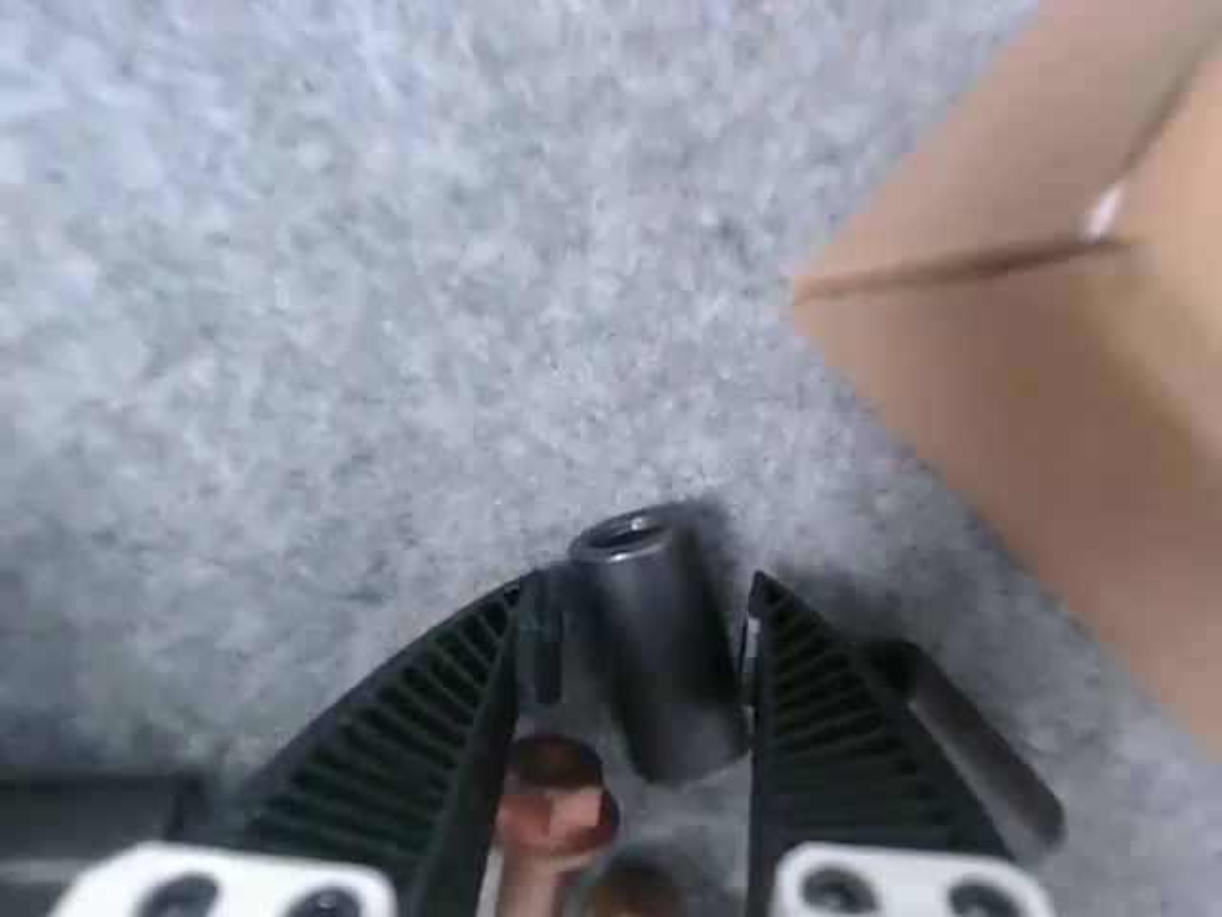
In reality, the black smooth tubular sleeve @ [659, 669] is 0.7 inches wide.
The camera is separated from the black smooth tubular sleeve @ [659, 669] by 4.4 inches.
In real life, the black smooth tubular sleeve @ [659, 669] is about 1.4 inches long.
